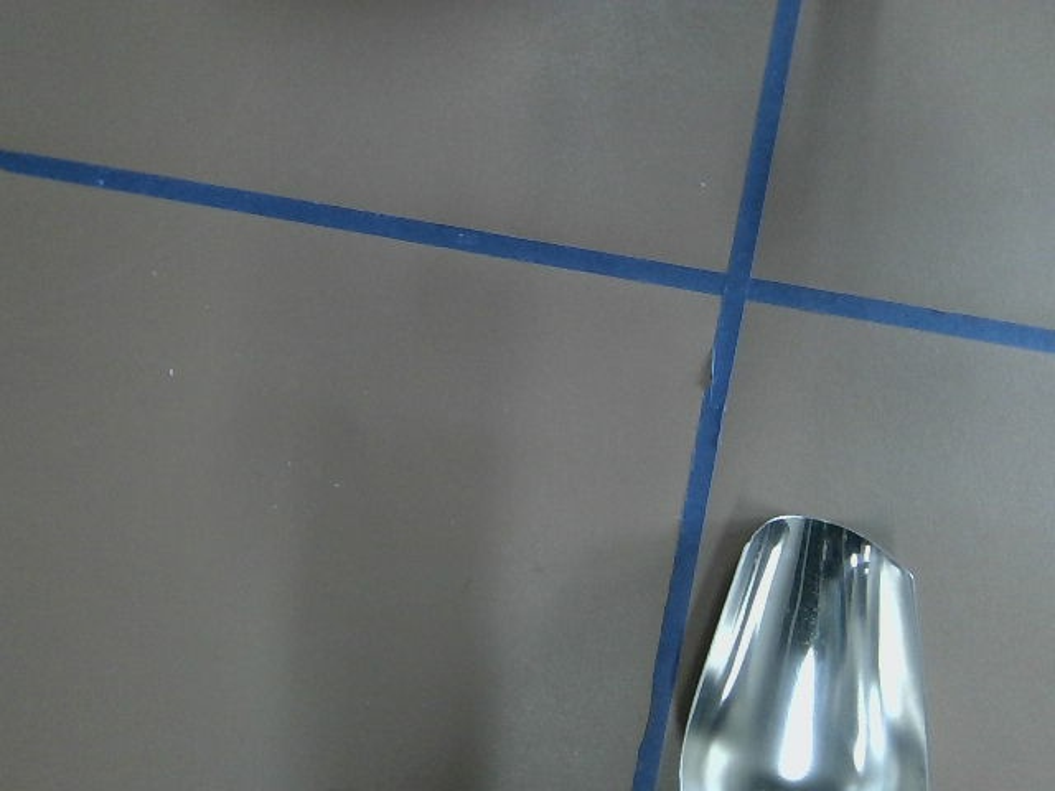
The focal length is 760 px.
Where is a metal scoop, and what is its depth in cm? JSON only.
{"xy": [808, 704], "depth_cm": 31.6}
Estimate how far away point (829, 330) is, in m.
0.333
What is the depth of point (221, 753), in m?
0.342
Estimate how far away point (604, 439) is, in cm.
33.6
